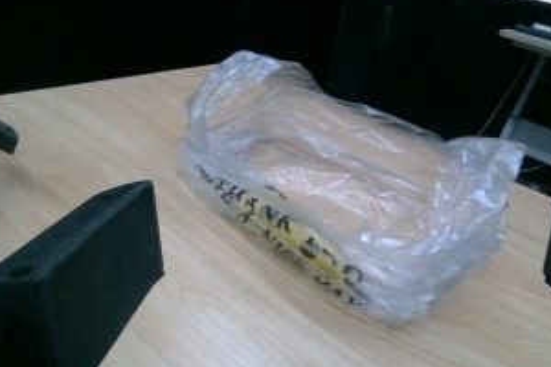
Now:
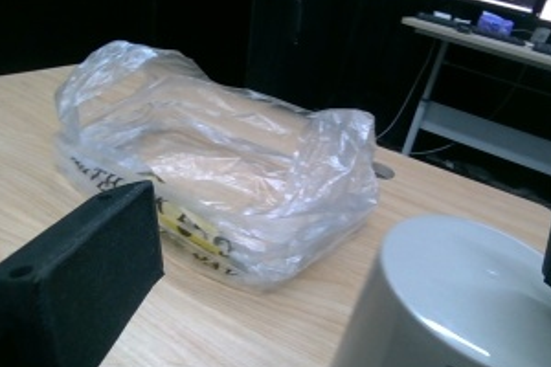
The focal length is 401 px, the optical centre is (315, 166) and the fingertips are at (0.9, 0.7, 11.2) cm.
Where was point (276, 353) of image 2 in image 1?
out of view
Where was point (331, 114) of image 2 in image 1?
[474, 143]
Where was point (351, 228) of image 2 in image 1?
[480, 266]
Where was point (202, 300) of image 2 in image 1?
[327, 329]
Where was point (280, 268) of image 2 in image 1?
[411, 306]
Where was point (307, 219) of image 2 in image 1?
[448, 257]
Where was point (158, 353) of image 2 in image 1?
out of view
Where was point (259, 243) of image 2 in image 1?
[393, 277]
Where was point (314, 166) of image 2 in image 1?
[460, 200]
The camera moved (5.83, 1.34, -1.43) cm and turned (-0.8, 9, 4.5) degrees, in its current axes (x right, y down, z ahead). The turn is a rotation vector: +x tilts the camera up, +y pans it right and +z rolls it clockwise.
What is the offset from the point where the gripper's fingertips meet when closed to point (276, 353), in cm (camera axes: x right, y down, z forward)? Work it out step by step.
Same point in image 1: out of view, so can't triangulate
Depth ≈ 27.9 cm
Right of the camera = (x − centre x) × depth / focal length = (276 − 315) × 27.9 / 401 = -2.7 cm
Down from the camera = (y − centre y) × depth / focal length = (353 − 166) × 27.9 / 401 = 13.0 cm
From the fingertips = (right, down, depth) − fingertips = (-2.7, 13.0, 27.9) − (0.9, 0.7, 11.2) = (-3.6, 12.3, 16.7) cm
Between the fingers? no
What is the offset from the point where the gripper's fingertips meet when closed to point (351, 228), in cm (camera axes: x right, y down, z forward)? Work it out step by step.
Same point in image 1: (480, 266)
Lens distortion: small
With the camera's turn undone = (480, 266) rotated by (0.8, -9, -4.5) degrees = (417, 245)
Shift in x = 417 − 351 = 66 px
Pixels from centre = 417 − 315 = 102 px
Depth = (focal length × move right − pixels from centre × move ahead) / shift = (401 × 5.83 − 102 × (-1.43)) / 66 = (2337.83 − (-145.86)) / 66 = 2483.69 / 66 = 37.6 cm
Right of the camera = (x − centre x) × depth / focal length = (351 − 315) × 37.6 / 401 = 3.4 cm
Down from the camera = (y − centre y) × depth / focal length = (228 − 166) × 37.6 / 401 = 5.8 cm
From the fingertips = (right, down, depth) − fingertips = (3.4, 5.8, 37.6) − (0.9, 0.7, 11.2) = (2.5, 5.1, 26.4) cm
Between the fingers? no
